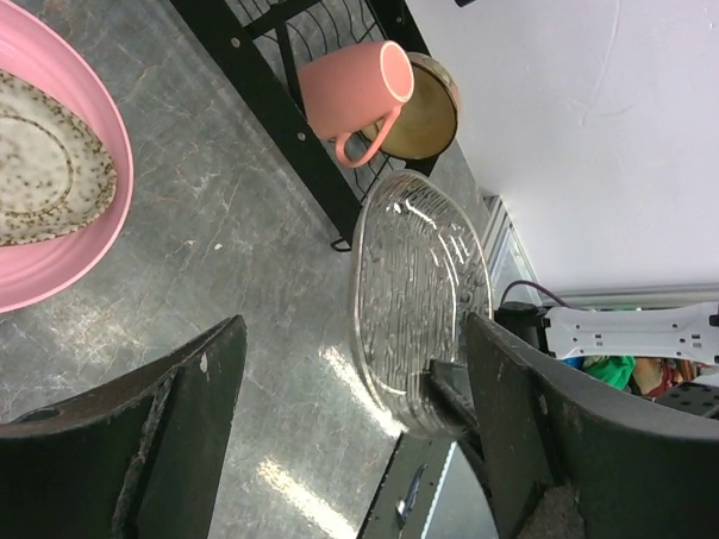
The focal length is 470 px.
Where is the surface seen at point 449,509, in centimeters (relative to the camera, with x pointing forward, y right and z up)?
(68.6, 13.2, -35.4)

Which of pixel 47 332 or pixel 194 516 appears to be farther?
pixel 47 332

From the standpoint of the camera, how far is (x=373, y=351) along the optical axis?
23.1cm

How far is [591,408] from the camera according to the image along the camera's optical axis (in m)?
0.073

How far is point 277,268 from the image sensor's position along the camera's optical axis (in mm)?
475

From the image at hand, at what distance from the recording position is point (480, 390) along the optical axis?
0.419ft

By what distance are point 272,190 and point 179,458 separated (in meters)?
0.404

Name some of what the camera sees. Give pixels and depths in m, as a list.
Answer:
- salmon-pink mug [352, 85]: 0.435 m

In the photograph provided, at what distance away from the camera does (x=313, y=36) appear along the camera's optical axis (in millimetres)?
533

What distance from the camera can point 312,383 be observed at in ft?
1.637

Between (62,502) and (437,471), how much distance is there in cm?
67.3

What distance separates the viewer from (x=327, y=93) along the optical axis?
450 mm

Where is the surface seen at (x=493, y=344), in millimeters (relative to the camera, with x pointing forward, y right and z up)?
(114, 33, -18)

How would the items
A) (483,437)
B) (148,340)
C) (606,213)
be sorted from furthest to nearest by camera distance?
(606,213) > (148,340) > (483,437)

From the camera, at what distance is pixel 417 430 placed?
23.8 centimetres

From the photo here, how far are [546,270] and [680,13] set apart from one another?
534 mm

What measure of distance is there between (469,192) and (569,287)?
0.377 metres

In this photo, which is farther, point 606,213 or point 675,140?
point 606,213
